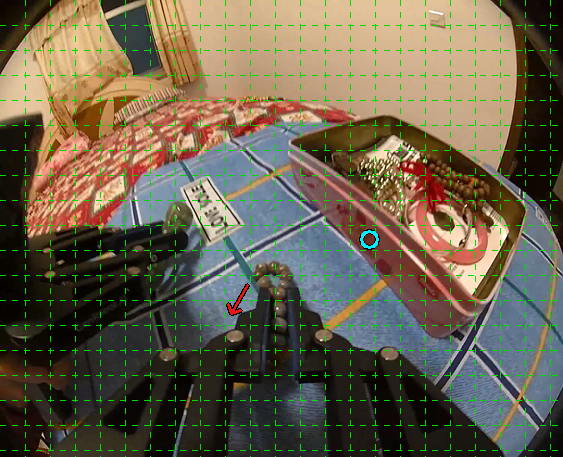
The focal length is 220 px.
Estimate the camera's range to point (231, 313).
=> The camera is 13.0 cm from point (231, 313).
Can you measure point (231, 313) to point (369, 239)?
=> Best guess: 10.0 cm.
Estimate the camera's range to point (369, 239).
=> The depth is 12.8 cm.
